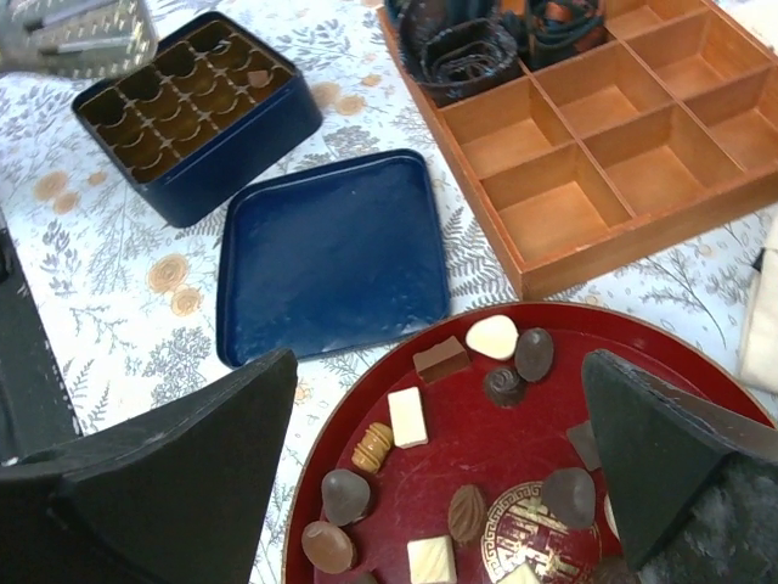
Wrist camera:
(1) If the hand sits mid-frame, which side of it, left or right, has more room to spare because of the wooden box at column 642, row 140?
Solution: left
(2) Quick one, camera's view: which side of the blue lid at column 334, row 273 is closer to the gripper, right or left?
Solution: right
